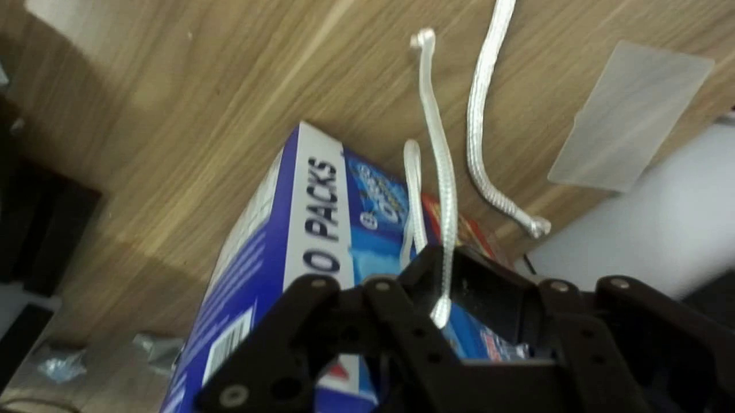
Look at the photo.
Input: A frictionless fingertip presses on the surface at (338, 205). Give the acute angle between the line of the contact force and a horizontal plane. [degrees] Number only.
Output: 0
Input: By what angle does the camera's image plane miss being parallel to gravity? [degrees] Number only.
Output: 53
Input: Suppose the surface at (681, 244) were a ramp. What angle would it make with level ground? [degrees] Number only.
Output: 85
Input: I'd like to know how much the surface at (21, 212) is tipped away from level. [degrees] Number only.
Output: 12
